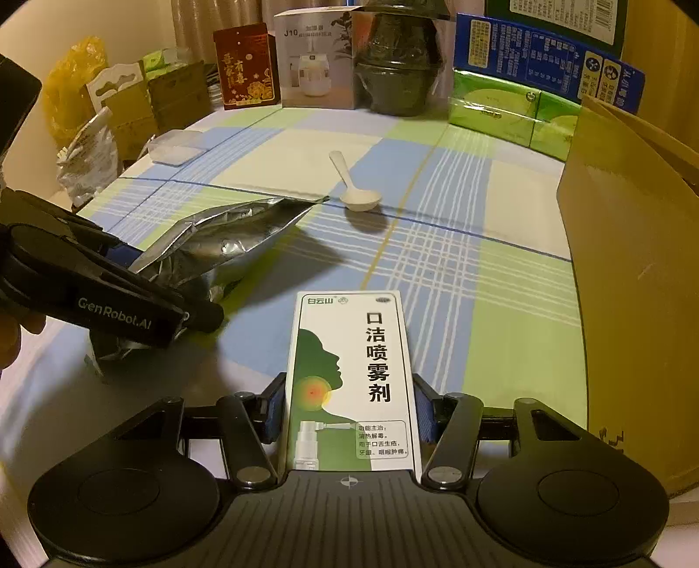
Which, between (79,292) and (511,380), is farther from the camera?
(511,380)

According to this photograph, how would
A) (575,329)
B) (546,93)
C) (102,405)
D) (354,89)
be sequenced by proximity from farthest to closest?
1. (354,89)
2. (546,93)
3. (575,329)
4. (102,405)

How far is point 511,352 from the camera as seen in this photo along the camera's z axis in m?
0.171

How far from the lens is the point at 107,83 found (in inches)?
32.26

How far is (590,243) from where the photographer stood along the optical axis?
0.181 metres

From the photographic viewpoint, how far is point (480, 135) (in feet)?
1.302

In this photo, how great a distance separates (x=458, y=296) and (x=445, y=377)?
60mm

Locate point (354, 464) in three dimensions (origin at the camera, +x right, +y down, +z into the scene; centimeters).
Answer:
(0.3, 5.2, 9.6)

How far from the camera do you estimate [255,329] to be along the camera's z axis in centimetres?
18.7

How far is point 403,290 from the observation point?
0.671 feet

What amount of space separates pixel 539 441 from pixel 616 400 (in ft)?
0.343

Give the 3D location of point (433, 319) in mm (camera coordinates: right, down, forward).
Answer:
(52, 10, 189)

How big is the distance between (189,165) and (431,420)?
0.399 metres

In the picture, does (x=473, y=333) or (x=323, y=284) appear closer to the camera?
(x=473, y=333)

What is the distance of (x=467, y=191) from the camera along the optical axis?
0.288 meters

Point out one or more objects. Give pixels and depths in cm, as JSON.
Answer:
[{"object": "spray box", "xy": [351, 376], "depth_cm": 12.1}]

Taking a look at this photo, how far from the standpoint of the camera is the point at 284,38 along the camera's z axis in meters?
0.384

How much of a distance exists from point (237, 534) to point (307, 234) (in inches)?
8.75
